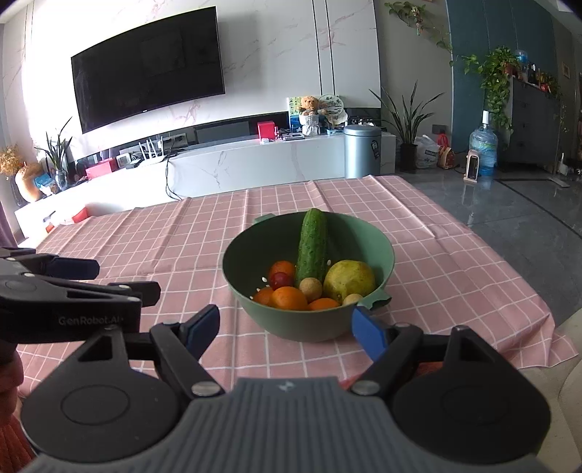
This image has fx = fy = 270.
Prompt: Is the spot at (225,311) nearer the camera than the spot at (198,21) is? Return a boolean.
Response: true

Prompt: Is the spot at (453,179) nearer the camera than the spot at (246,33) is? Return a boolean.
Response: false

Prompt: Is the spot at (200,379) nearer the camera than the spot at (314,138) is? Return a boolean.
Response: true

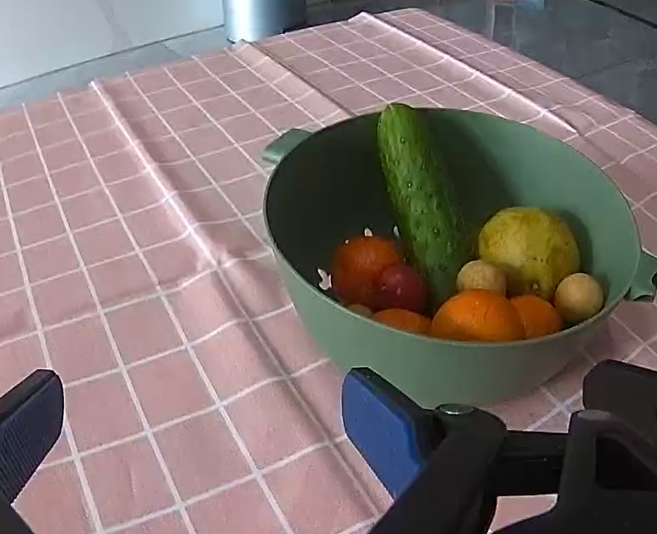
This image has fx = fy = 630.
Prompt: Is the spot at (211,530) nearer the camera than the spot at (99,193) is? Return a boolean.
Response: true

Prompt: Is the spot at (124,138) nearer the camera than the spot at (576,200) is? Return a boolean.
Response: false

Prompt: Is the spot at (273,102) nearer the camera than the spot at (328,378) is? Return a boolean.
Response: false

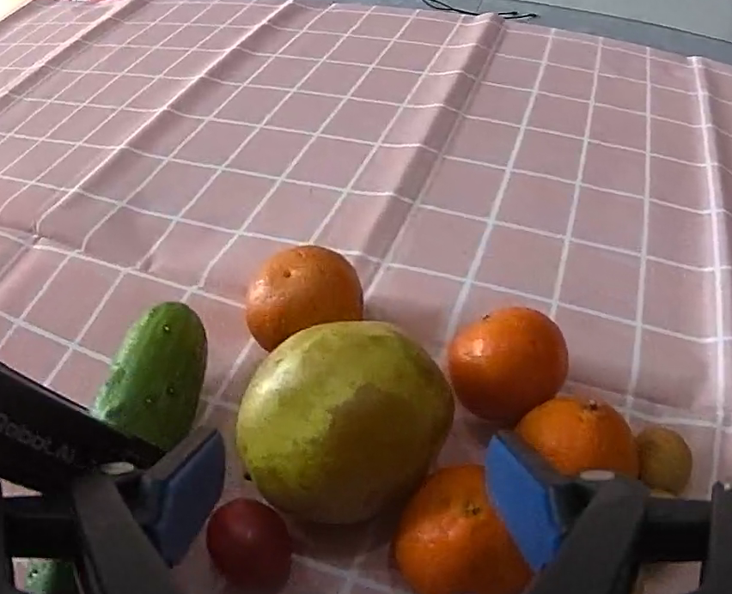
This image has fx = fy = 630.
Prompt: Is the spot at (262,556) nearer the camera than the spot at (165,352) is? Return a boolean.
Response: true

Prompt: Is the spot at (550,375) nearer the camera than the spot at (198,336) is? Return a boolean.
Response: true

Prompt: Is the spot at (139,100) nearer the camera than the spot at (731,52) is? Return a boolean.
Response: true

